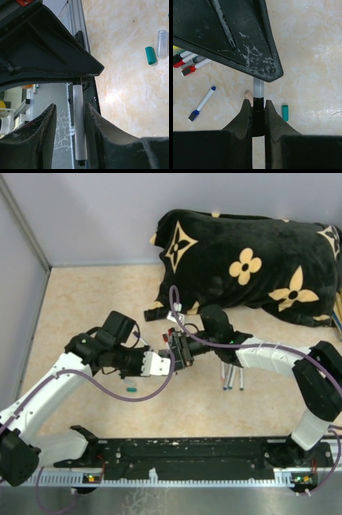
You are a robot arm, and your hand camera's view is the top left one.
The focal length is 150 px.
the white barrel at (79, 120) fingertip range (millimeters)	19
